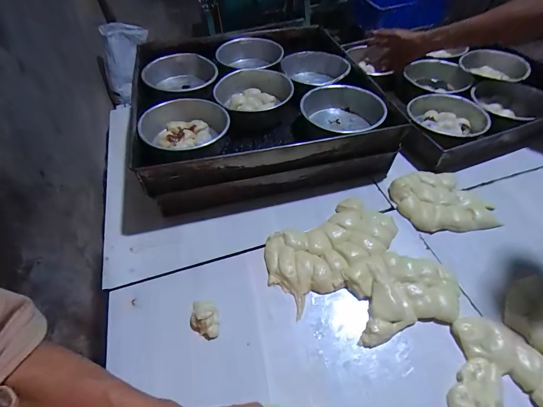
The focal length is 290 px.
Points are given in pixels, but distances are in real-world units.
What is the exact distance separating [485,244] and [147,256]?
552mm

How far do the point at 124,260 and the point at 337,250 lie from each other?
0.347 m

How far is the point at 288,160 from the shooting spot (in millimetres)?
499

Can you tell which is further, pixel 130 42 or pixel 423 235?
pixel 130 42

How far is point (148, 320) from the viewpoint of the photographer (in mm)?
471

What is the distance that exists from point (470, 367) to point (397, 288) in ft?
0.387

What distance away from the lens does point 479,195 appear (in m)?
0.537

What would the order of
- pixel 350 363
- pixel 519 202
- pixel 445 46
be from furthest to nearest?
pixel 445 46 > pixel 519 202 > pixel 350 363

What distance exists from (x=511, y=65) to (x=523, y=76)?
0.057 m

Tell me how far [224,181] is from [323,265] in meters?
0.210

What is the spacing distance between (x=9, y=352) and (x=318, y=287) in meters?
0.353

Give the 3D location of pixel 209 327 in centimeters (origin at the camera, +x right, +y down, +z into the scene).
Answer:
(-8.2, 16.6, 39.0)

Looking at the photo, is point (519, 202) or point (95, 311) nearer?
point (519, 202)

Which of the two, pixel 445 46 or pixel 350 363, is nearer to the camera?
pixel 350 363

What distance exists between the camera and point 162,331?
1.571ft

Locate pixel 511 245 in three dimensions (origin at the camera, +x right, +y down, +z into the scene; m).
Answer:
(0.379, 0.066, 0.463)

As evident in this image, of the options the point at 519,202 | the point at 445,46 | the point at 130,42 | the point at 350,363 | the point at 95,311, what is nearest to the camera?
the point at 350,363

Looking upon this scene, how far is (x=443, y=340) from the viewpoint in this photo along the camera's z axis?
1.258 feet

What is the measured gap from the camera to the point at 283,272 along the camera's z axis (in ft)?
1.429

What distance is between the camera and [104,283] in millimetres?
448

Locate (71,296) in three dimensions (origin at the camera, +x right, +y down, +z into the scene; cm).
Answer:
(-62.7, 29.0, 91.8)

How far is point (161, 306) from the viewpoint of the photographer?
0.472 meters

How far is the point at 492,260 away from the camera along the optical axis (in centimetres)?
45.4
